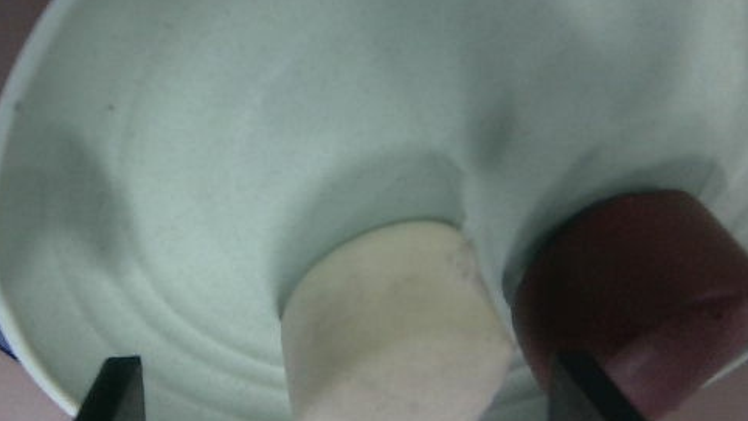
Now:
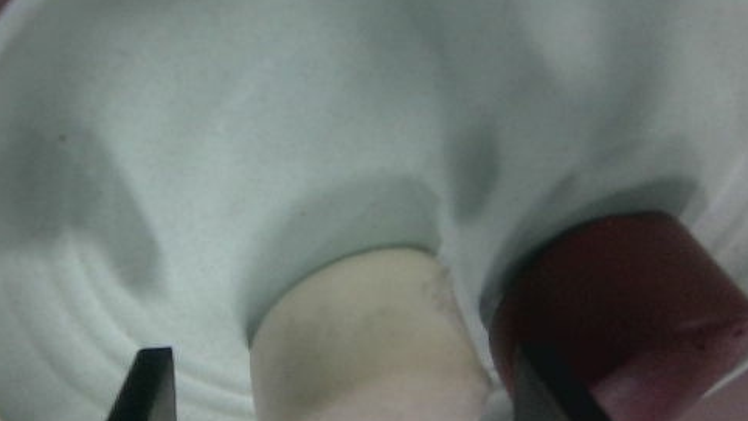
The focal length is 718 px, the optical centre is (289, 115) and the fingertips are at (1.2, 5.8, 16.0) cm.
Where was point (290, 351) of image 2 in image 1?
[321, 317]
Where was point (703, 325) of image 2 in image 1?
[721, 297]
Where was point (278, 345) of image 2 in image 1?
[308, 313]
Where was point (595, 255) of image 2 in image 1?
[615, 230]
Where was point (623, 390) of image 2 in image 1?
[642, 359]
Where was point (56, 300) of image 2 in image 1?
[100, 266]
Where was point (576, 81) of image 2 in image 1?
[597, 58]
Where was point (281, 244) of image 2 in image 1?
[313, 215]
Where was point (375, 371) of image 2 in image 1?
[402, 333]
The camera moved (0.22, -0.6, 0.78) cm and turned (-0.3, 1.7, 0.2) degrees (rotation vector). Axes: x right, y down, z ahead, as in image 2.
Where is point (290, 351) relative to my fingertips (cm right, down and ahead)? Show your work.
Same point in image 1: (321, 317)
Lens distortion: small
Without the rotation = (321, 317) rotated by (0.3, -1.7, -0.2) degrees = (300, 313)
Parallax in y = 313 - 351 = -38 px
Pixels from centre = 313 - 115 = 198 px
Depth = (focal length * move down - pixels from centre * move ahead) / parallax = (718 * (-0.6) - 198 * 0.78) / (-38) = (-430.8 - 154.44) / (-38) = -585.24 / (-38) = 15.4 cm
Right of the camera = (x - centre x) * depth / focal length = (290 - 289) * 15.4 / 718 = 0.0 cm
Down from the camera = (y - centre y) * depth / focal length = (351 - 115) * 15.4 / 718 = 5.1 cm
Offset = (right, down, depth) - fingertips = (0.0, 5.1, 15.4) - (1.2, 5.8, 16.0) = (-1.2, -0.7, -0.6) cm
Would closing now pinch that exact spot? yes
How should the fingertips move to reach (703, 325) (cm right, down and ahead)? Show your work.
Same point in image 1: (721, 297)
Lens distortion: small
Without the rotation = (721, 297) rotated by (0.3, -1.7, -0.2) degrees = (693, 288)
Parallax in y = 288 - 325 = -37 px
Pixels from centre = 288 - 115 = 173 px
Depth = (focal length * move down - pixels from centre * move ahead) / parallax = (718 * (-0.6) - 173 * 0.78) / (-37) = (-430.8 - 134.94) / (-37) = -565.74 / (-37) = 15.3 cm
Right of the camera = (x - centre x) * depth / focal length = (703 - 289) * 15.3 / 718 = 8.8 cm
Down from the camera = (y - centre y) * depth / focal length = (325 - 115) * 15.3 / 718 = 4.5 cm
Offset = (right, down, depth) - fingertips = (8.8, 4.5, 15.3) - (1.2, 5.8, 16.0) = (7.6, -1.3, -0.7) cm
Would closing now pinch that exact spot? no
